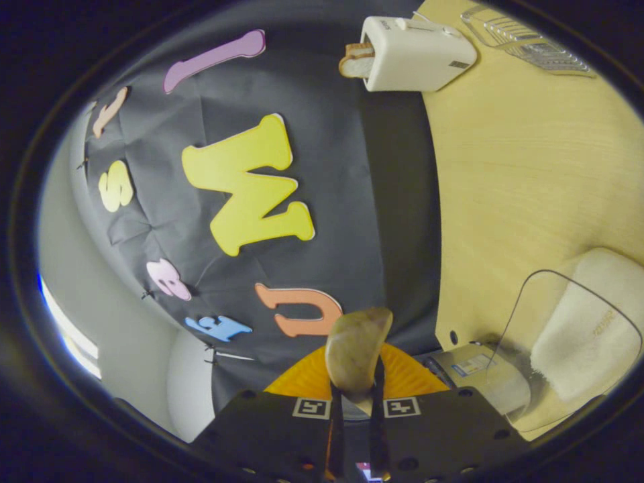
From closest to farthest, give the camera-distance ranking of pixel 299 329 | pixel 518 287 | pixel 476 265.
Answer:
1. pixel 518 287
2. pixel 476 265
3. pixel 299 329

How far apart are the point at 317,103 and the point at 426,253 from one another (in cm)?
54.6

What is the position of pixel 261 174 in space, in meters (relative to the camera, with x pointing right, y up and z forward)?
(-0.145, 0.182, 0.492)

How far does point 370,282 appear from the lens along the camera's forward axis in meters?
0.629

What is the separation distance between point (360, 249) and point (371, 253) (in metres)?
0.036

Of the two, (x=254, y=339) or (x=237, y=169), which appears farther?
(x=254, y=339)

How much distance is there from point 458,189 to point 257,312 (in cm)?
74.2

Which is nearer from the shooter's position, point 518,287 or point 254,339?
point 518,287

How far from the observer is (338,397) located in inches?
2.88

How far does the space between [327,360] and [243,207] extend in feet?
1.680

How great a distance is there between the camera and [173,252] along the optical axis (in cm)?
59.6

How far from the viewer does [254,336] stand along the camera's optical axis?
0.794m

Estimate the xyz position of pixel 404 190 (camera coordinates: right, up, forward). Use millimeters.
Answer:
(201, 149, 510)

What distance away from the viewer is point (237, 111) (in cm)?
41.5

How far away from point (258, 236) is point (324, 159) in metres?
0.274

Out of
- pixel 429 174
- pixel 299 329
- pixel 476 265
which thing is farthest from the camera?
pixel 299 329

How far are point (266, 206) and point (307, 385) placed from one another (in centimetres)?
49.9

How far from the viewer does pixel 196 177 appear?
488 mm

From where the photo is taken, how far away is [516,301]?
0.272 m

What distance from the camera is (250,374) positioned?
2.671 ft

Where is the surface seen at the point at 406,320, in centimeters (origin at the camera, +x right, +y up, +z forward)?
(31.6, -33.4, 74.0)

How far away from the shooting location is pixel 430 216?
0.546 meters
